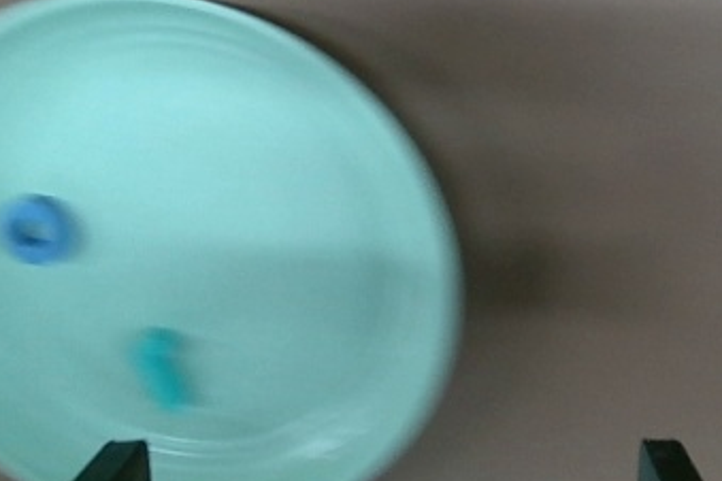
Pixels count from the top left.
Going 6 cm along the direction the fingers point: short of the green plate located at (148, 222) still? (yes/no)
yes

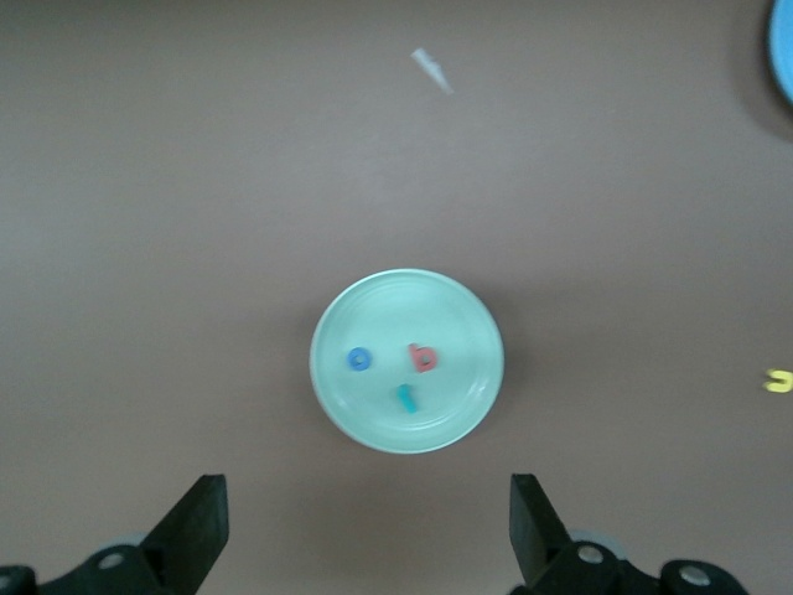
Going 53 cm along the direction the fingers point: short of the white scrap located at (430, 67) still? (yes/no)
no

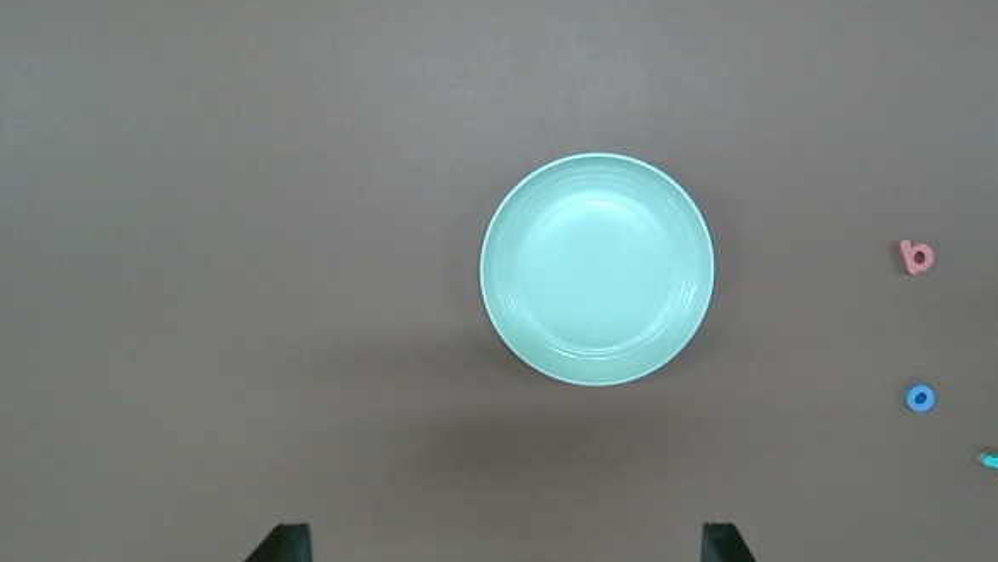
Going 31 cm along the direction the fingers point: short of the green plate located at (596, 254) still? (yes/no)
yes

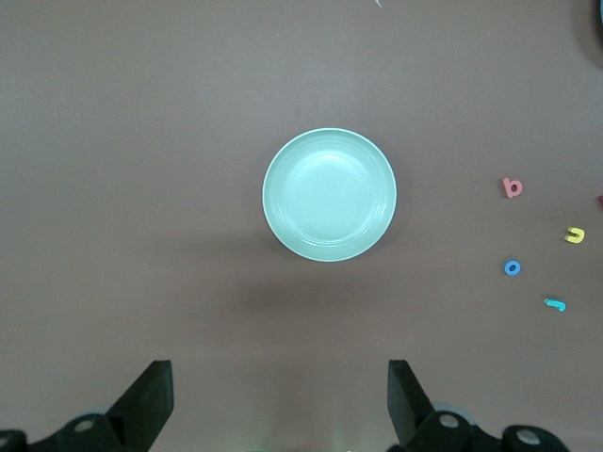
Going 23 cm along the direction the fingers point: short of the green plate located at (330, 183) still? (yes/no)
yes

